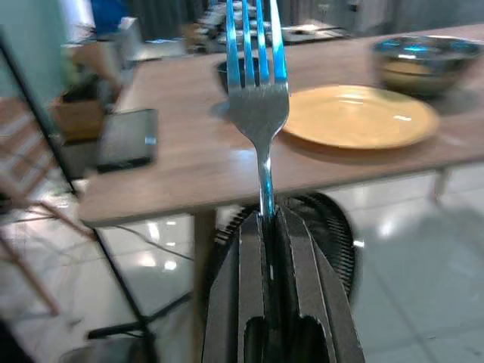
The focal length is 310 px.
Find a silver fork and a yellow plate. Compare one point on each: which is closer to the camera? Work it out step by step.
Silver fork: pixel (259, 107), depth ≈ 12.1 cm
Yellow plate: pixel (342, 116), depth ≈ 43.2 cm
Compare the depths: 12.1 < 43.2
Closer to the camera: silver fork
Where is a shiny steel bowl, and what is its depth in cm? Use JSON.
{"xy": [419, 66], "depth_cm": 46.5}
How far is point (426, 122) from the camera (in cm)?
40.3
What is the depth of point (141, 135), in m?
0.439
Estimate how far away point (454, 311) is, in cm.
90.1
